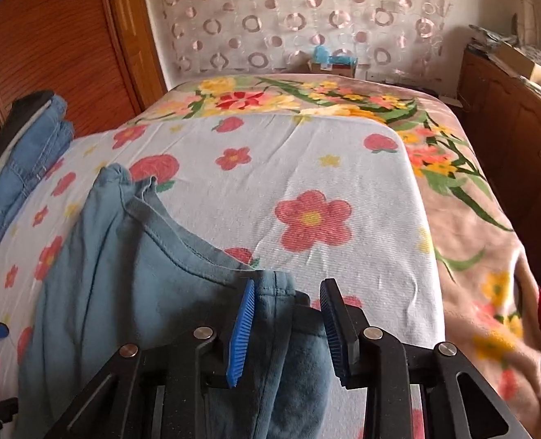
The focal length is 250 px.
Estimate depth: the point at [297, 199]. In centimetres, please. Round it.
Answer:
19cm
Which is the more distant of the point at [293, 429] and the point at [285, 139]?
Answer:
The point at [285, 139]
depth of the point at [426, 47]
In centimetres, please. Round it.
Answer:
120cm
